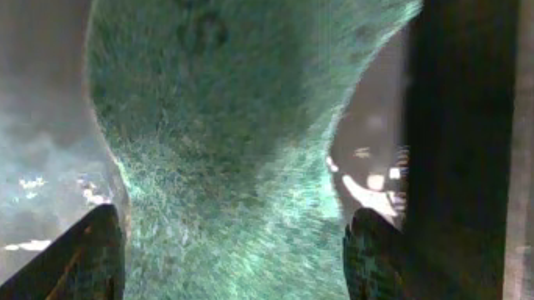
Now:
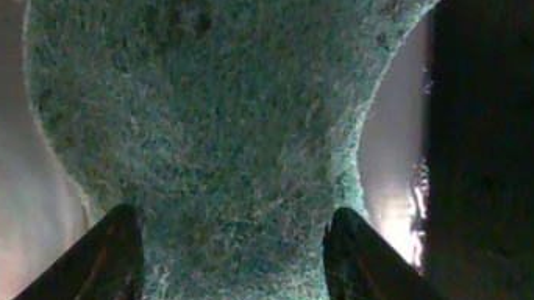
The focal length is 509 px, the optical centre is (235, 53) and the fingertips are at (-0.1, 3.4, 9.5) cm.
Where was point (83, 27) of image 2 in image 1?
[130, 38]
